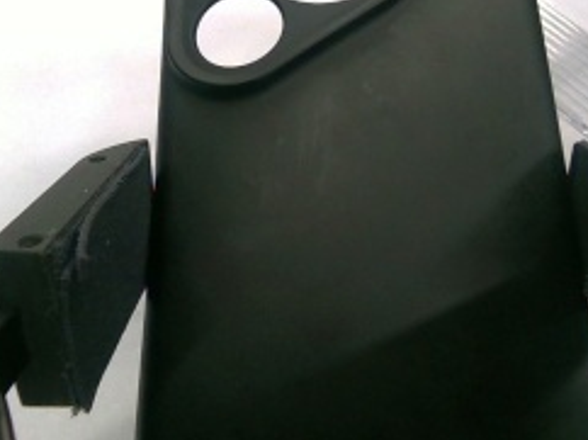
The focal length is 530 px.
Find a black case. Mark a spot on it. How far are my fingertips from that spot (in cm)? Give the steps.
Where the fingertips would meet: pixel (350, 174), depth ≈ 11.2 cm
Black case: pixel (370, 329), depth ≈ 8.6 cm
Ahead = object depth - fingertip depth = 8.6 - 11.2 = -2.6 cm
Right of the fingertips ≈ 0.1 cm
Down from the fingertips ≈ 2.5 cm
Distance = √(ahead² + right² + down²) = √((-2.6)² + 0.1² + 2.5²) = 3.6 cm
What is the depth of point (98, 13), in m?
0.238
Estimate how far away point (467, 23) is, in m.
0.100
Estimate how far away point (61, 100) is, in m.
0.202
